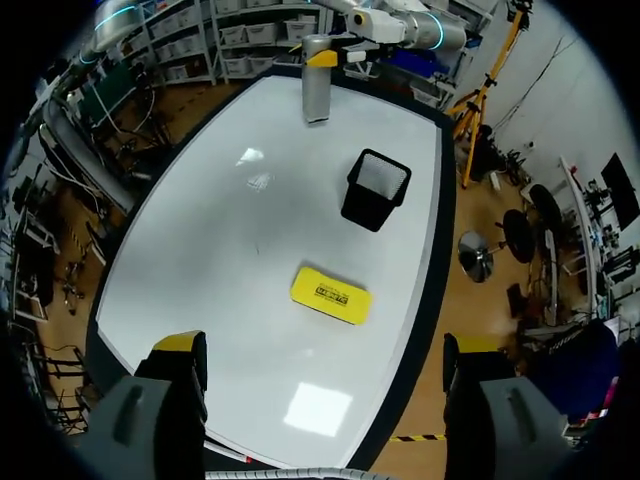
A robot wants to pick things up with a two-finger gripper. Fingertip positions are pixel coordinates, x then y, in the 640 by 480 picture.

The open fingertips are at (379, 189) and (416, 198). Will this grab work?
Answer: Yes

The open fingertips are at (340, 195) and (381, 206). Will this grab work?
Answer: No

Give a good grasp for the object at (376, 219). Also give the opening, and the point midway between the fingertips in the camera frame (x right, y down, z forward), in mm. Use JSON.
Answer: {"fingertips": [[343, 183], [398, 213]], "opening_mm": 90, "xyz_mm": [65, -66, 289]}

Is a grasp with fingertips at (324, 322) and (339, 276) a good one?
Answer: Yes

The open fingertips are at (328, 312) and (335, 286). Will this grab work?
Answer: No

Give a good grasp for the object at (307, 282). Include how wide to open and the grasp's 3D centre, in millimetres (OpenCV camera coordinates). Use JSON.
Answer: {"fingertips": [[321, 320], [338, 276]], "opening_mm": 70, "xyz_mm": [8, 77, 300]}

